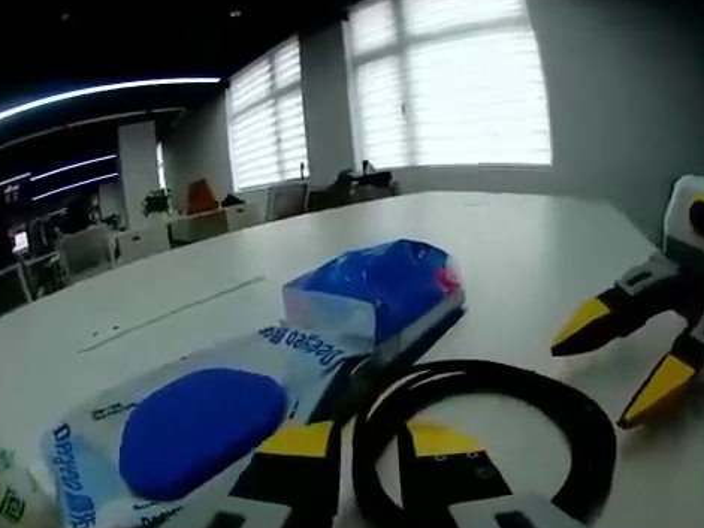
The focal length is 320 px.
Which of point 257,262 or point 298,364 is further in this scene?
point 257,262

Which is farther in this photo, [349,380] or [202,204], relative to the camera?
[202,204]

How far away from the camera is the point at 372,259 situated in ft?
0.819

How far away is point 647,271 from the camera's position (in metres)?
0.150

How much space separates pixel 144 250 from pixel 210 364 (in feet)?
9.574

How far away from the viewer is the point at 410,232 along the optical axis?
0.695m

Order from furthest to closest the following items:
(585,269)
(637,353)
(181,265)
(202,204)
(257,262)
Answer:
(202,204) → (181,265) → (257,262) → (585,269) → (637,353)

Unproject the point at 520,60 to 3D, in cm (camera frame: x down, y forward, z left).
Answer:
(-142.7, 161.1, -112.4)

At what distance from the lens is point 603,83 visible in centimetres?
124.5

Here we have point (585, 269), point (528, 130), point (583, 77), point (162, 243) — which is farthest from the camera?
point (162, 243)

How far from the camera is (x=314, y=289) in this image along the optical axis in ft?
0.801

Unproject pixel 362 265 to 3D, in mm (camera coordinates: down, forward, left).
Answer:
(1, 245, -8)

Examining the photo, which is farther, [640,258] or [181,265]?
[181,265]

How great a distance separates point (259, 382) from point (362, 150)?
110.41 inches

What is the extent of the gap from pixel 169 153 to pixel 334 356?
628.9 centimetres

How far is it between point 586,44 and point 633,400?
2.299 m

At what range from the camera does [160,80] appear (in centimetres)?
301.6

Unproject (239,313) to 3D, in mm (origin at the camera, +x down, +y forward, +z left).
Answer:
(56, 346, 130)

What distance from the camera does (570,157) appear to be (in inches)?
62.14

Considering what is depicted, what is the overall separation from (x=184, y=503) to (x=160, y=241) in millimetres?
3059

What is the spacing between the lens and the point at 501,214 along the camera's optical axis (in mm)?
858

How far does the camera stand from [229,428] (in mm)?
145

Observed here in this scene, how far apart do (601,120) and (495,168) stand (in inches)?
33.71
